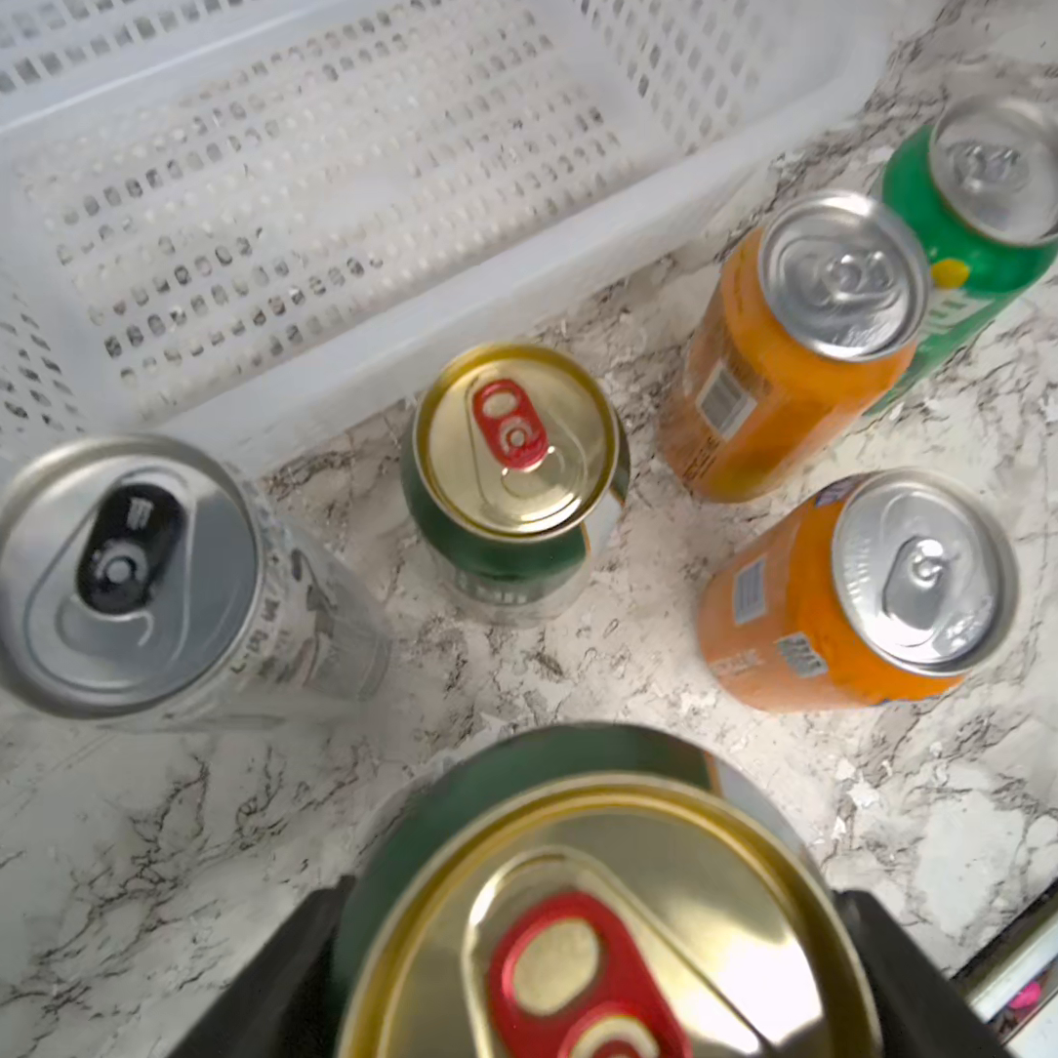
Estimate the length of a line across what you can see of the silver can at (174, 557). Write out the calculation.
True span ≈ 5.5 cm
Edges: (174, 440), (174, 727)
Span in pixels = 727 − 440 = 287 px
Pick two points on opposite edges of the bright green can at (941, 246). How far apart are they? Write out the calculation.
True span ≈ 5.8 cm
Edges: (881, 183), (1001, 309)
Span in pixels = √((1001 − 881)² + (309 − 183)²) = 174 px
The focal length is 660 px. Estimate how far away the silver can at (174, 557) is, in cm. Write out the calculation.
Distance from the camera = focal length × true span ÷ span in pixels = 660 × 5.5 ÷ 287 = 12.6 cm
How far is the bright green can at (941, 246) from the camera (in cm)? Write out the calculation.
Distance from the camera = focal length × true span ÷ span in pixels = 660 × 5.8 ÷ 174 = 22.0 cm
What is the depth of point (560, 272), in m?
0.20
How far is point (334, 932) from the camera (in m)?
0.07
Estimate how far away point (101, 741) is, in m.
0.25
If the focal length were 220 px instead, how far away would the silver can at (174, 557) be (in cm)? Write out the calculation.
Distance from the camera = focal length × true span ÷ span in pixels = 220 × 5.5 ÷ 287 = 4.2 cm
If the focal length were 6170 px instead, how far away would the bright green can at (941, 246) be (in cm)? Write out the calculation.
Distance from the camera = focal length × true span ÷ span in pixels = 6170 × 5.8 ÷ 174 = 205.7 cm
